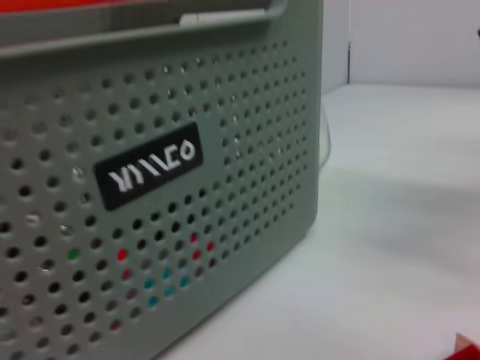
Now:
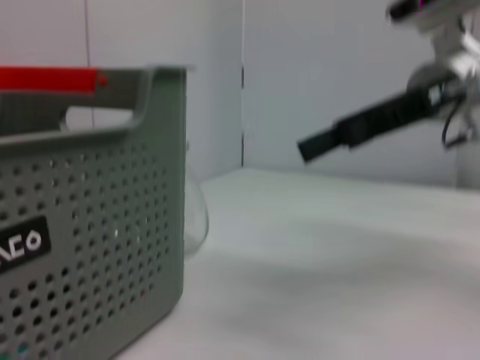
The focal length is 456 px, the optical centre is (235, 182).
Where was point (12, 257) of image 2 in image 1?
[169, 168]
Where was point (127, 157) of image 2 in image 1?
[269, 56]
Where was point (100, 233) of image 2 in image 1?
[245, 145]
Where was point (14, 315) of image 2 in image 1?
[173, 230]
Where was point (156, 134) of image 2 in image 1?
[296, 29]
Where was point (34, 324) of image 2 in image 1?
[191, 240]
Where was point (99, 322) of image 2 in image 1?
[247, 241]
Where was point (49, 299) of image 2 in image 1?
[203, 215]
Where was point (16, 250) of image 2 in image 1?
[173, 160]
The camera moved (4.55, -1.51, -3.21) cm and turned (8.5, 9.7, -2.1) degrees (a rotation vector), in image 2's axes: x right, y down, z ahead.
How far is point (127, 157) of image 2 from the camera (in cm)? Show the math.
Match in image 1: (269, 56)
Lens distortion: small
Corrected for the turn = (269, 56) rotated by (-8.5, -9.7, 2.1) degrees = (195, 126)
Parallax in x = 195 - 127 = 68 px
Pixels from centre = 195 - 235 = -40 px
Depth = (focal length * move right - pixels from centre * move ahead) / parallax = (456 * 4.55 - (-40) * (-3.21)) / 68 = (2074.8 - 128.4) / 68 = 1946.4 / 68 = 28.6 cm
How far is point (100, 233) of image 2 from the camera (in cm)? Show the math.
Match in image 1: (245, 145)
Lens distortion: small
Corrected for the turn = (245, 145) rotated by (-8.5, -9.7, 2.1) degrees = (167, 212)
Parallax in x = 167 - 100 = 67 px
Pixels from centre = 167 - 235 = -68 px
Depth = (focal length * move right - pixels from centre * move ahead) / parallax = (456 * 4.55 - (-68) * (-3.21)) / 67 = (2074.8 - 218.28) / 67 = 1856.52 / 67 = 27.7 cm
